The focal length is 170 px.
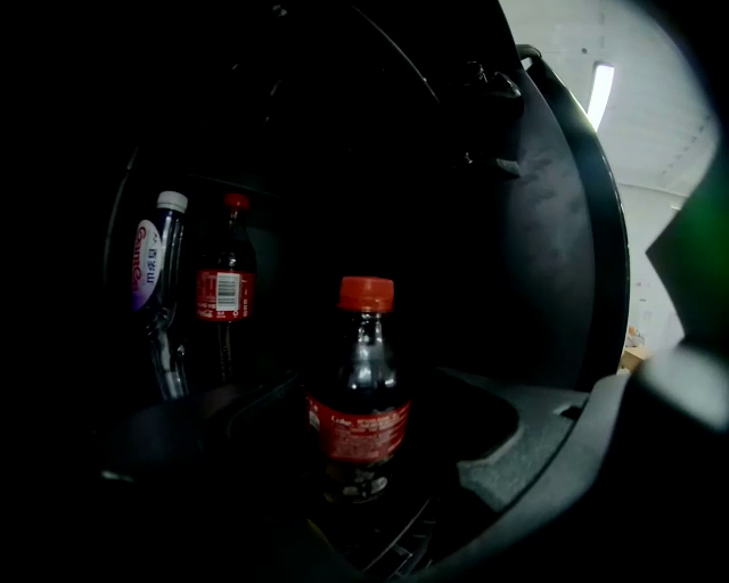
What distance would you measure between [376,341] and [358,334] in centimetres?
1.0

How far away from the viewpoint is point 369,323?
85mm

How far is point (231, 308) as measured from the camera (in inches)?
5.50

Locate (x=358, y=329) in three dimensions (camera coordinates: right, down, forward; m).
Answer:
(-0.003, 0.021, 0.083)

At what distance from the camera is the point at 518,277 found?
4.40 inches

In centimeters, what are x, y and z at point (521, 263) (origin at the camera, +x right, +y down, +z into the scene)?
(12.8, -2.0, 10.9)

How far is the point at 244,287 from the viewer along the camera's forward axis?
0.149 m

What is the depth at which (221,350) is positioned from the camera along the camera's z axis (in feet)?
0.457

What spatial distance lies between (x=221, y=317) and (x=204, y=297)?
0.024 m

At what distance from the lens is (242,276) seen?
0.145 meters

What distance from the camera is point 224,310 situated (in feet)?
0.442

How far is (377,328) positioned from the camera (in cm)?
8.6
